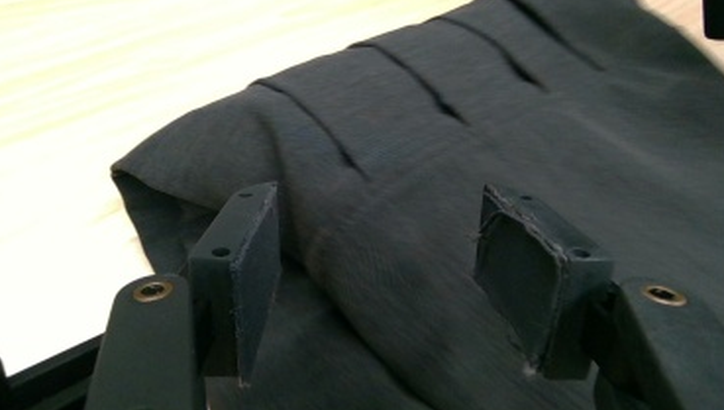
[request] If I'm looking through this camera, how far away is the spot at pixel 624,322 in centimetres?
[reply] about 6.6 cm
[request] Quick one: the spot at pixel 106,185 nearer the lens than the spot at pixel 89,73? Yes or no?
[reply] yes
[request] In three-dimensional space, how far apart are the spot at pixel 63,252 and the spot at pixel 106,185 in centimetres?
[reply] about 3.3 cm
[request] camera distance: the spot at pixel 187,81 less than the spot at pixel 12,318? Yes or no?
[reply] no
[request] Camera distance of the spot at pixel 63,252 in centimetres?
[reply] about 15.7 cm
